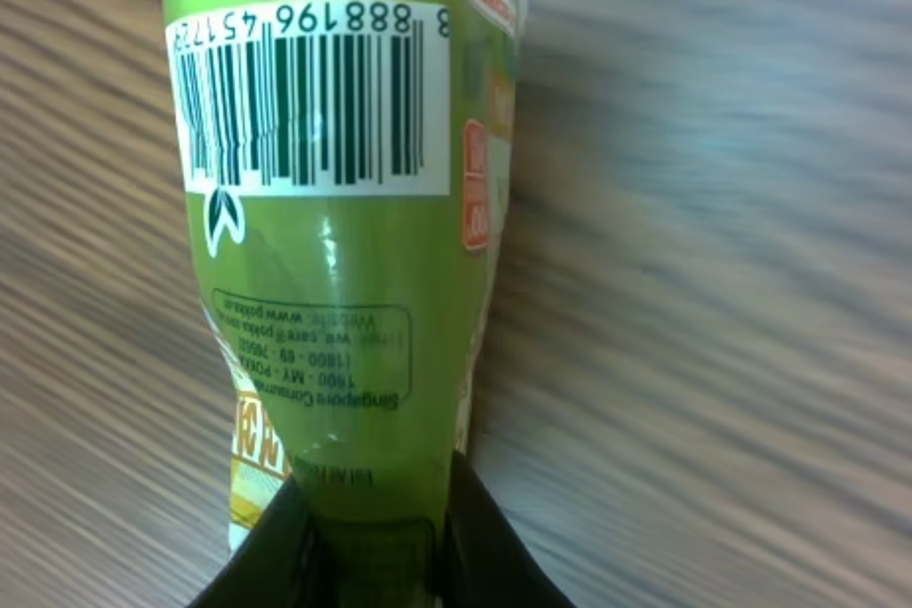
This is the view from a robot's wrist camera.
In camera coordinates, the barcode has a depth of 7.3 centimeters.
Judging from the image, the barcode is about 3.5 centimeters long.
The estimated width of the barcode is 2.2 centimeters.
